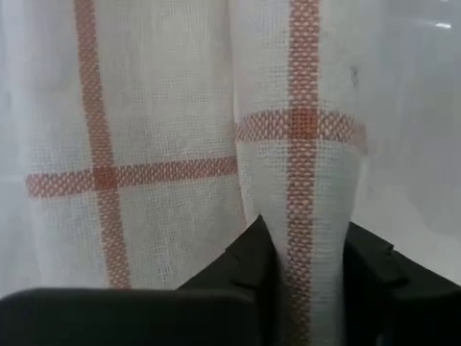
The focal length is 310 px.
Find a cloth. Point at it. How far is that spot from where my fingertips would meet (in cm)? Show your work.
Where the fingertips would meet: pixel (300, 231), depth ≈ 11.0 cm
Cloth: pixel (188, 99), depth ≈ 10.9 cm
Forward = object depth - fingertip depth = 10.9 - 11.0 = -0.1 cm
Right of the fingertips ≈ -3.9 cm
Down from the fingertips ≈ -4.6 cm
Straight-line distance = √(forward² + right² + down²) = √((-0.1)² + (-3.9)² + (-4.6)²) = 6.0 cm
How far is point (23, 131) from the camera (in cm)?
9.6
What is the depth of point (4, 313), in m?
0.04
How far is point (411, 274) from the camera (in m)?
0.06
